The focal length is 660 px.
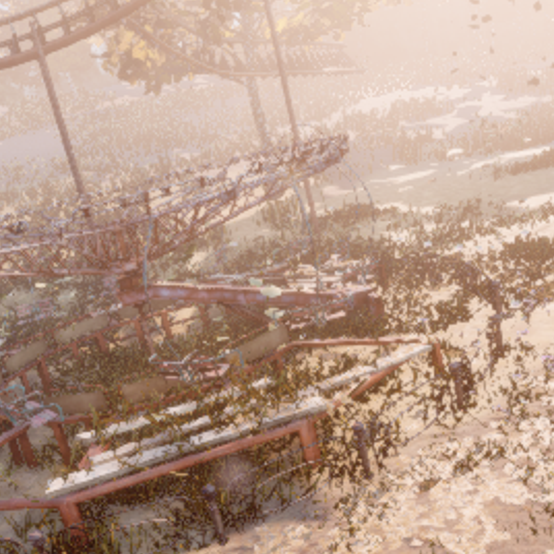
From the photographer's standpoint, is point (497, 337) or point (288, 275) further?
point (288, 275)

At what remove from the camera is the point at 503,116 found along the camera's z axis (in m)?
45.2

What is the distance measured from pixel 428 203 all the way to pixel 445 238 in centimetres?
662

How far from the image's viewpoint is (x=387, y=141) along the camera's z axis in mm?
42197

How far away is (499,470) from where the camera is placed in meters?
7.73

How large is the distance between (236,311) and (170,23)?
65.4ft

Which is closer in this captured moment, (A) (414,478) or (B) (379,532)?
(B) (379,532)

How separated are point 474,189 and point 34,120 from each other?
56288 millimetres

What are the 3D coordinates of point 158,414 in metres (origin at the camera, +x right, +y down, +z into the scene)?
(-1.80, 2.09, 9.91)

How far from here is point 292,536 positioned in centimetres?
729

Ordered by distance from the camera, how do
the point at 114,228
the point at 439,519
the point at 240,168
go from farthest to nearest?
1. the point at 240,168
2. the point at 114,228
3. the point at 439,519

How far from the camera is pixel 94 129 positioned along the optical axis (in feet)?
197

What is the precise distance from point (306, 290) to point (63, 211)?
1201 inches

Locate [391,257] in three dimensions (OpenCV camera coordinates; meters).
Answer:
(3.15, -0.52, 18.31)

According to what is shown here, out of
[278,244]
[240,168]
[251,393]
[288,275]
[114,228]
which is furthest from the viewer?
[240,168]

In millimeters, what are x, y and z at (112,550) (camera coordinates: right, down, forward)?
(-2024, 3374, 7967)

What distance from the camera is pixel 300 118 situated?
54.5 metres

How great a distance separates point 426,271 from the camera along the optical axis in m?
17.4

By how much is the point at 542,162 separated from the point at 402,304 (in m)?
15.7

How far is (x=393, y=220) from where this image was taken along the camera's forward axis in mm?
23627

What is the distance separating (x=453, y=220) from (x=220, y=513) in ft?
55.2

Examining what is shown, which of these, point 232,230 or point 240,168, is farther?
point 240,168

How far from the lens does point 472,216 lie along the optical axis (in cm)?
2256
